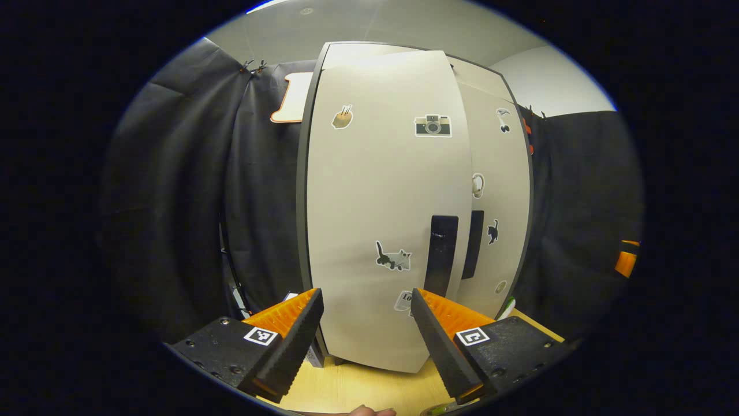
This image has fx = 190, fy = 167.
Tell me the distance from the viewpoint to the surface at 298,307. I need it in mm.
It's roughly 110 mm from the lens.
From the camera's point of view, which is nearer: the surface at 271,128 or the surface at 486,171?
The surface at 486,171, it seems.
am i right that the surface at 472,294 is further from camera than the surface at 362,77
Write 1 for yes and 0 for no.
1
The surface at 385,94: more than 610 mm from the lens or not? Write 1 for yes and 0 for no.
0
distance from camera to the surface at 376,250 (mm)?
282 mm from the camera.
Distance from the surface at 472,294 to the surface at 376,250 (mm)?
About 260 mm, straight-line.
How far is the surface at 271,128 to the surface at 362,77 (mm)?
It's about 502 mm.
